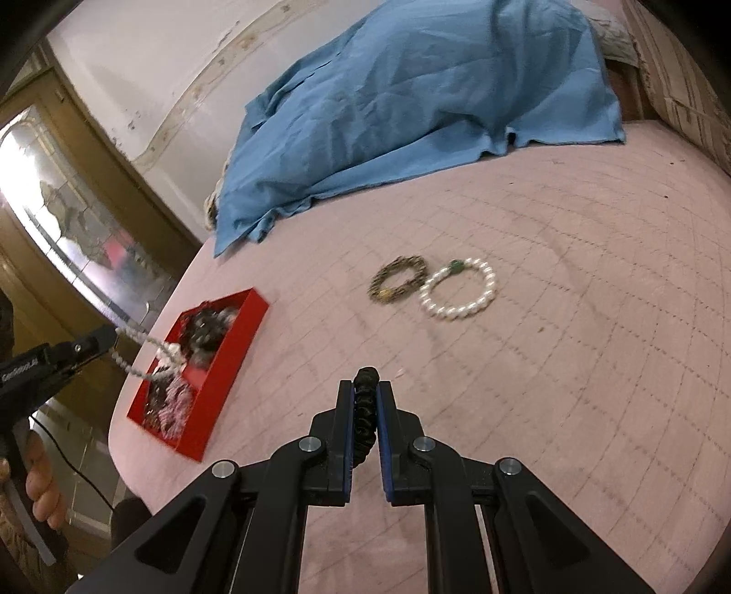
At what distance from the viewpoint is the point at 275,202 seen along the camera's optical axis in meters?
0.602

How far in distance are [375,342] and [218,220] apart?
2.188 ft

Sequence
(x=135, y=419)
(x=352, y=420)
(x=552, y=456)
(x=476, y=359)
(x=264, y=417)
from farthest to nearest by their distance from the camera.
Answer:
(x=135, y=419), (x=264, y=417), (x=476, y=359), (x=552, y=456), (x=352, y=420)

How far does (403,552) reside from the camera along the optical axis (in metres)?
0.119

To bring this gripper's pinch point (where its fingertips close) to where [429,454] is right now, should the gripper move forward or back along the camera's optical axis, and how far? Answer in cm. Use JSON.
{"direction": "back", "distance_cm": 5.7}

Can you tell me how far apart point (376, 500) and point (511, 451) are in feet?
0.293

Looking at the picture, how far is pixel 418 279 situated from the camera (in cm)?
25.9

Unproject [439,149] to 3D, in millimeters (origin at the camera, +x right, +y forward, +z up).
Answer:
(138, 414, 287)

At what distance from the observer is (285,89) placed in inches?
23.48

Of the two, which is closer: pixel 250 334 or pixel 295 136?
pixel 250 334

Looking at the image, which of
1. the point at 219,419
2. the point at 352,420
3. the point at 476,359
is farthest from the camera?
the point at 219,419

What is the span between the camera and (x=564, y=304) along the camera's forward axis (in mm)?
170

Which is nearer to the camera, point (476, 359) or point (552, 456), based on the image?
point (552, 456)

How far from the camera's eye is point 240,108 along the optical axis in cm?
72.4

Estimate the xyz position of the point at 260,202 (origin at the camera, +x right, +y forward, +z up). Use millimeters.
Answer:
(-242, 607, 269)

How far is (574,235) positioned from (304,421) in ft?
0.974

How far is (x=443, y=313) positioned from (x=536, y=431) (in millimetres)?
121

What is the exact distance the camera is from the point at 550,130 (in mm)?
309

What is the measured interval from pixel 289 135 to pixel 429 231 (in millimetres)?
439

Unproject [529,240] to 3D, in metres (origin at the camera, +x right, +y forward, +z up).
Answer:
(0.160, 0.224, 0.070)

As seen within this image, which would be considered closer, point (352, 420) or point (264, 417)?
point (352, 420)

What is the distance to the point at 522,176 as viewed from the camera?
0.288 meters

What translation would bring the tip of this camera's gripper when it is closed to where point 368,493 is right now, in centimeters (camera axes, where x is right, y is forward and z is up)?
(0.4, 2.7, -8.1)

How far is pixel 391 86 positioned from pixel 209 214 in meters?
0.679

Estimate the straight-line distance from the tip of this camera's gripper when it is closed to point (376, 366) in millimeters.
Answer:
98

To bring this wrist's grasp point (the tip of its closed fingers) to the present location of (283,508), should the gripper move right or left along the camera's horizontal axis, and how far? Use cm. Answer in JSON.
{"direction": "left", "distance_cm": 1.9}

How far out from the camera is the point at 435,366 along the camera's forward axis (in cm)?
19.9
